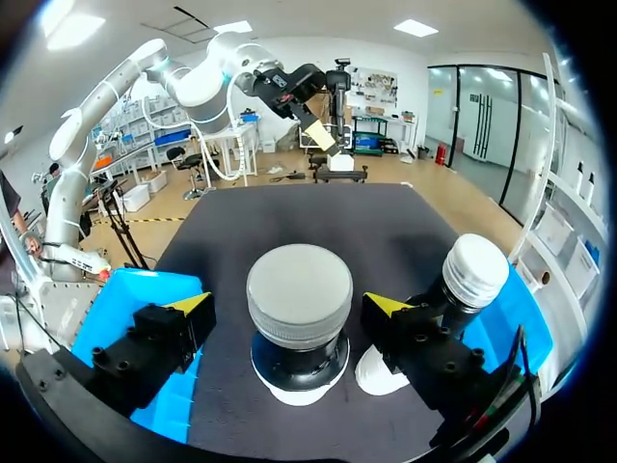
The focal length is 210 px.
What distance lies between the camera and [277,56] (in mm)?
2930

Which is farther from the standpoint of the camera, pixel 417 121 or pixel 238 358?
pixel 417 121

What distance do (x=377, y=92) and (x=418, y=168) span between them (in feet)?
6.216

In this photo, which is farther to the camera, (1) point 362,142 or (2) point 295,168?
(1) point 362,142

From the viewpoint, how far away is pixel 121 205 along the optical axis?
6.389 feet

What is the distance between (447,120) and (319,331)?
4.757 m

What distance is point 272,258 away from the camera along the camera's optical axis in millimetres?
80

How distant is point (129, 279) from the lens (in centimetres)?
22.8

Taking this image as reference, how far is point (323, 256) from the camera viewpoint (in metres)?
0.080

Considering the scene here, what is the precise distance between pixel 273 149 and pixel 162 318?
3961 millimetres

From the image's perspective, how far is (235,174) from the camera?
2717mm

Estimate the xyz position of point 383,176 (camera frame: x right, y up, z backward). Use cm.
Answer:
(124.5, 71.8, -271.0)

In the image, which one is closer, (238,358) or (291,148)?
(238,358)

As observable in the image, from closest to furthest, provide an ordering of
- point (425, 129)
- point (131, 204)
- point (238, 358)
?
point (238, 358) < point (131, 204) < point (425, 129)

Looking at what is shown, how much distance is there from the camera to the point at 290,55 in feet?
9.634

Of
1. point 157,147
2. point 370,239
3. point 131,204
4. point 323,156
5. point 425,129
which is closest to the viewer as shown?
point 370,239

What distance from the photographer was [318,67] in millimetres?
3100

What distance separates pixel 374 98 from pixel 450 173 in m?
2.173

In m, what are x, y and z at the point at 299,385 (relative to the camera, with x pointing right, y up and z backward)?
(0.001, -0.087, -0.086)

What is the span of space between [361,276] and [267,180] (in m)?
2.409

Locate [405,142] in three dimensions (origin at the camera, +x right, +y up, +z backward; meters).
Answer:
(2.413, 1.860, -3.818)

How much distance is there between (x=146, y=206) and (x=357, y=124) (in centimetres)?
393.6

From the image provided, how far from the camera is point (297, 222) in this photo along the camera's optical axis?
0.448 meters
